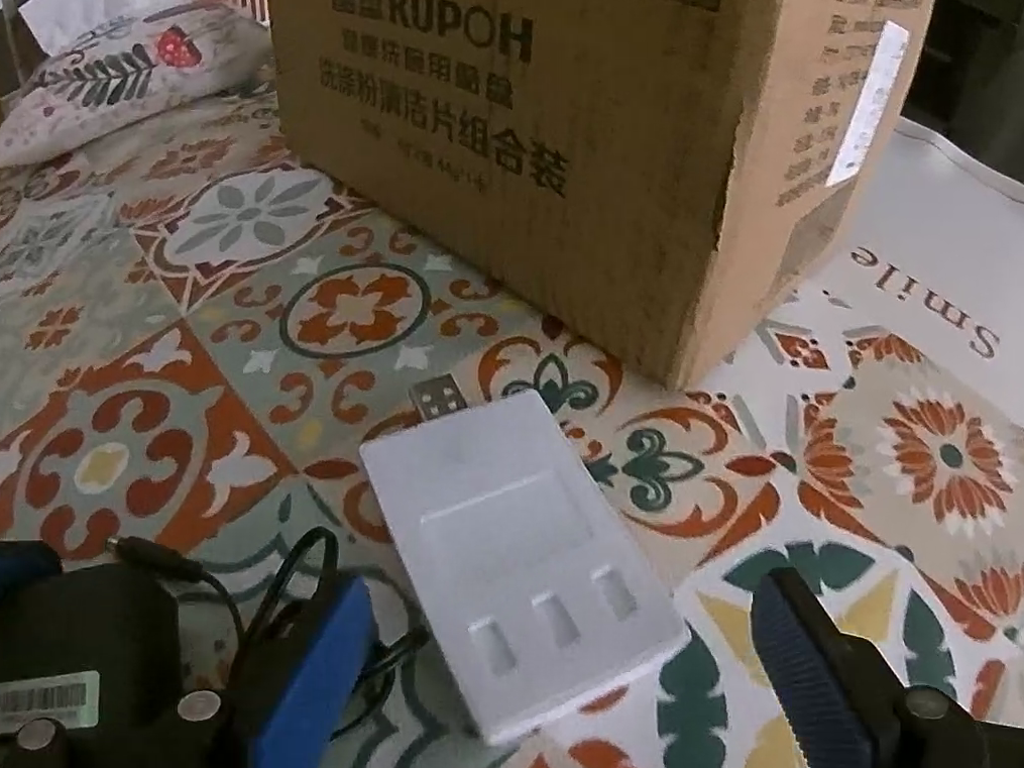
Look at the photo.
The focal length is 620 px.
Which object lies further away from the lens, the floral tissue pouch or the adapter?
the floral tissue pouch
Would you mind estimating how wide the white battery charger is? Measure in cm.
4.7 centimetres
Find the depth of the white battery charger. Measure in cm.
12.8 centimetres
